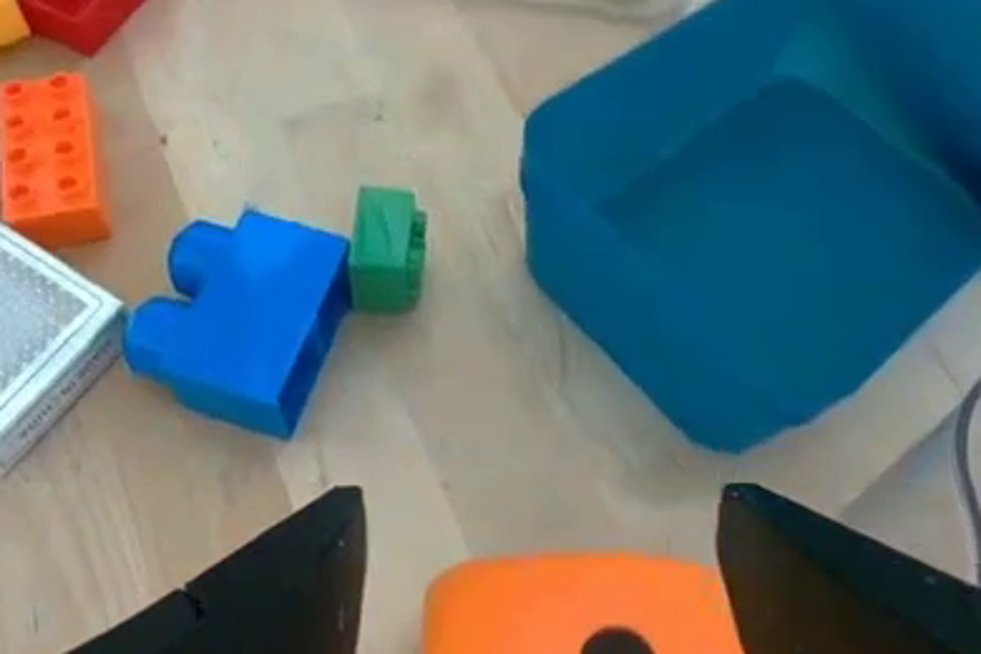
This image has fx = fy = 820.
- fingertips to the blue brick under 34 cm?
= Yes.
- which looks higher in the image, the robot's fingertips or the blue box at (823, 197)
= The blue box at (823, 197).
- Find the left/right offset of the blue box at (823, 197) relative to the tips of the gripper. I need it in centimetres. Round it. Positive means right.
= 14
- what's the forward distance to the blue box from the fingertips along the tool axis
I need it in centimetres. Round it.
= 24
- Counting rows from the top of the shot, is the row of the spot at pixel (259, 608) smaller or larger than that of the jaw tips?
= Larger.
